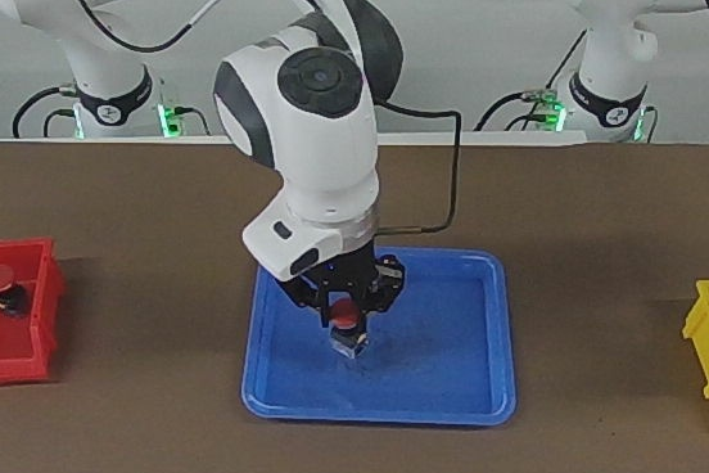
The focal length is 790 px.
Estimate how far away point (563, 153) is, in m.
1.24
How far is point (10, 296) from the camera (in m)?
1.01
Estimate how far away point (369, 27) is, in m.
0.71
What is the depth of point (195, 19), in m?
1.75
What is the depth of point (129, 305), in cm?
105.8
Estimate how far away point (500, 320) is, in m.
1.04
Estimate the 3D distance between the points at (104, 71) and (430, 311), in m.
0.64
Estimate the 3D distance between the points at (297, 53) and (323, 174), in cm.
9.8
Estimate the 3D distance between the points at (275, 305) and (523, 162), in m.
0.47
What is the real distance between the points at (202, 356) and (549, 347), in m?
0.45
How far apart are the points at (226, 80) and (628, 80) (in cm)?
80.2
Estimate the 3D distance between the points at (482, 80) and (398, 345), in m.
1.12
